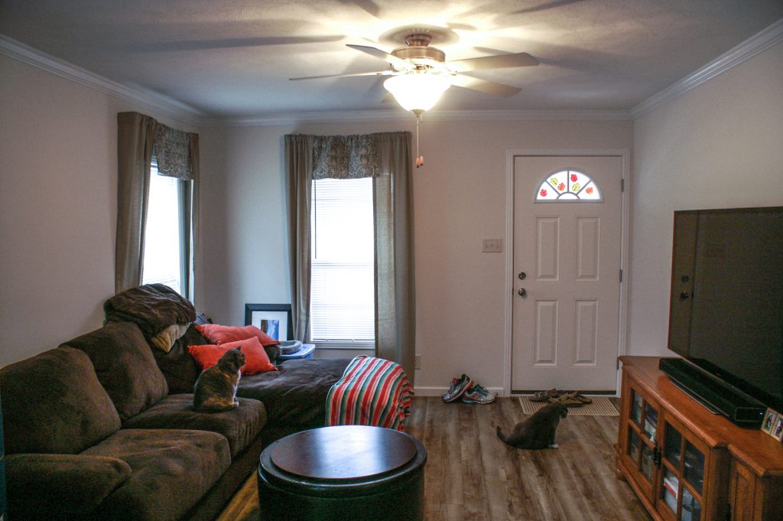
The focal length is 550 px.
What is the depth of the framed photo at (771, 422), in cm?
211.1
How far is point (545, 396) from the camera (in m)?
4.61
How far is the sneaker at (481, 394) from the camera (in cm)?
457.2
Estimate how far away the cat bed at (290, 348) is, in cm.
430.9
